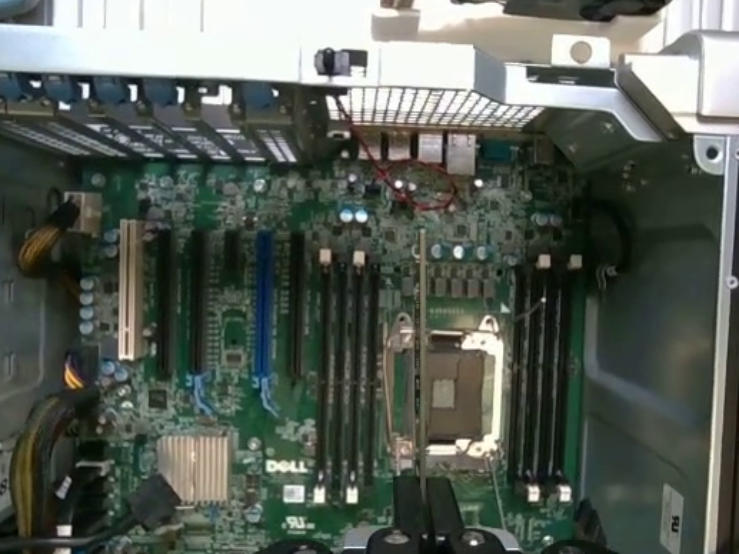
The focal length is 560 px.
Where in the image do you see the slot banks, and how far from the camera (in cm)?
(348, 379), 36.4 cm

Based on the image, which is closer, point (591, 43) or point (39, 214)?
point (591, 43)

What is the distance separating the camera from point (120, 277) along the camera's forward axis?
1.133 feet

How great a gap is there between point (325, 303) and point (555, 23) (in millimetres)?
237

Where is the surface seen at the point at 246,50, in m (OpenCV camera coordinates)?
(-0.045, -0.083, 0.207)

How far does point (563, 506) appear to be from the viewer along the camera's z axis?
37.2 centimetres

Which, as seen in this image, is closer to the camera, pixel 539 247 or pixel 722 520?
pixel 722 520

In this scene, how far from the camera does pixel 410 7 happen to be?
0.34 meters

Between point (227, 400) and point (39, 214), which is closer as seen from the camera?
point (39, 214)

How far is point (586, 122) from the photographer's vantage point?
0.27 metres

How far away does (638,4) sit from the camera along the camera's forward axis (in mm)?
322

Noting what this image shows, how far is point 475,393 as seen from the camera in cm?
36.7

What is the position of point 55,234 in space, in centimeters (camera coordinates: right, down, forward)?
(-16.3, -2.2, 29.3)

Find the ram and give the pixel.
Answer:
(420, 361)

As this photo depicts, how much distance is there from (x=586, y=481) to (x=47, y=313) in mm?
352

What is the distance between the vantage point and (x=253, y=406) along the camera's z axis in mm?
364

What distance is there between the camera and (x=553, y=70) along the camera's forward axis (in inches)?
8.95

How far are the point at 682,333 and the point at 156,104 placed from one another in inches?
10.26

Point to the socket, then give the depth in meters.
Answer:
(456, 389), 0.367 meters

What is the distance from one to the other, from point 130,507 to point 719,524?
0.28 meters
